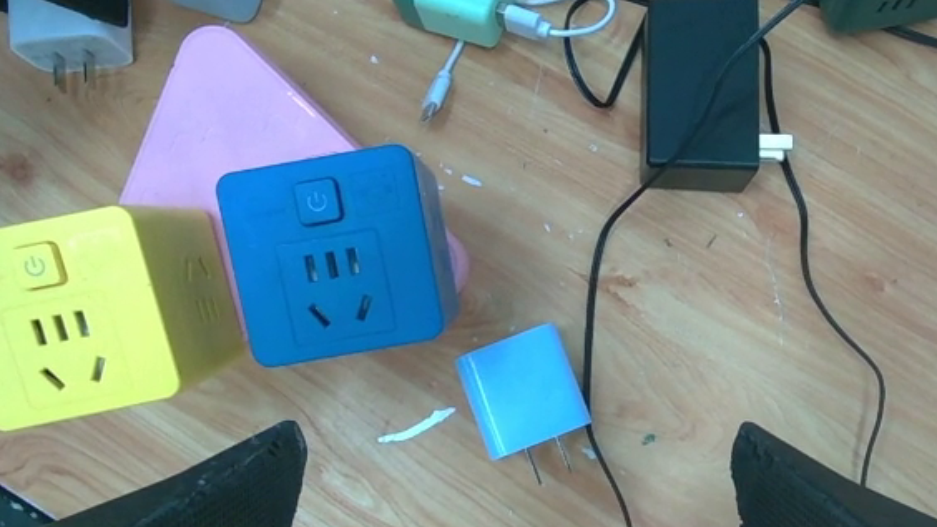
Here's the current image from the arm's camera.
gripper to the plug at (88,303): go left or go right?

left

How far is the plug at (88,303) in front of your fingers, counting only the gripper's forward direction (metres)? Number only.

0.063

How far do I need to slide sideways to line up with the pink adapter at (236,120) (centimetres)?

left by 10.9

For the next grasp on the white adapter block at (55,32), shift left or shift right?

left

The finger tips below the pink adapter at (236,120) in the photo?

yes

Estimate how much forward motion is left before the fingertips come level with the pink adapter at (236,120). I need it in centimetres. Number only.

15.3

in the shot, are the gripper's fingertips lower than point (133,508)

no

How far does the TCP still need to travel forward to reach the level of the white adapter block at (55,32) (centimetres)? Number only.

20.0

